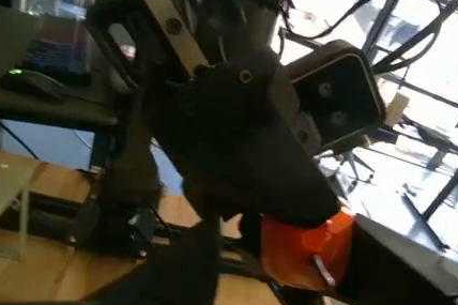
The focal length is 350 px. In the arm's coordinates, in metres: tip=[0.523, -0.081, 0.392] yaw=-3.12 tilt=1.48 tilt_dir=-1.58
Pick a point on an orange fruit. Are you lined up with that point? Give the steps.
Orange fruit: at (308, 248)
Spot straight below the gripper: (289, 225)
Gap right in the image ≈ 0.005 m
Gap up in the image ≈ -0.011 m
Image right, in the arm's axes = (cos(yaw), sin(yaw)) = (cos(-3.12), sin(-3.12)) = (-1.000, -0.022)
Image up, in the arm's axes = (-sin(yaw), cos(yaw)) = (0.022, -1.000)
Move = gap right × image right + gap up × image up = 0.005 × (-1.000, -0.022) + (-0.011) × (0.022, -1.000) = (-0.005, 0.011) m
Goal = tip + move = (0.523, -0.081) + (-0.005, 0.011) = (0.518, -0.070) m
Length of the move = √((-0.005)² + 0.011²) = 0.012 m
Lined up (within 0.02 m)? 0.012 < 0.02, so yes
